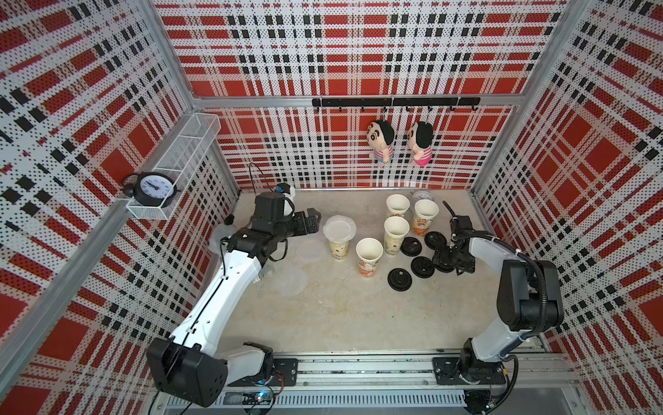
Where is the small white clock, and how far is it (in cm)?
(420, 195), 115.8 cm
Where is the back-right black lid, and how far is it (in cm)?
(433, 240), 102.9 cm
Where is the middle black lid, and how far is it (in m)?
(422, 267), 0.949 m
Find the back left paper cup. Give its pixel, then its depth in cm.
(397, 204), 99.4 cm
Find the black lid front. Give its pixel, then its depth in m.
(400, 279), 0.924 m
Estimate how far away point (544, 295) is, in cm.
43.3
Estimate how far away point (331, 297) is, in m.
0.902
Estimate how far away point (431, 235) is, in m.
1.052
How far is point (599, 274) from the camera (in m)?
0.668
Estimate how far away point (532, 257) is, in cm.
90.5
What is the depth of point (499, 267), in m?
0.561
